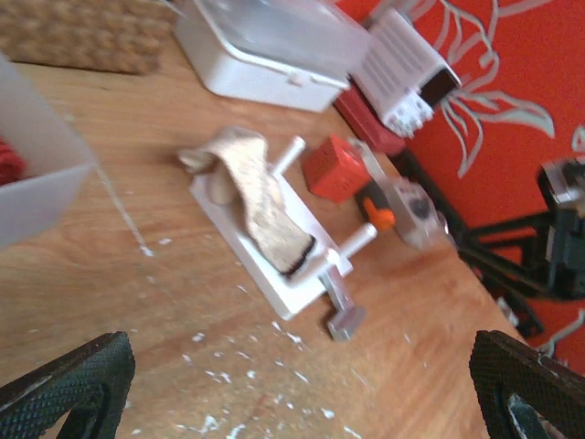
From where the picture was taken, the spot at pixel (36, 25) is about 11 in away.
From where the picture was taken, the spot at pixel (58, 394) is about 3 in away.
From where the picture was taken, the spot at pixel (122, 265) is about 10 in away.
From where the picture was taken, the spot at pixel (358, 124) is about 27 in away.
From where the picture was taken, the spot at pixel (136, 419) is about 8 in away.
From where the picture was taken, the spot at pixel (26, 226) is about 9 in away.
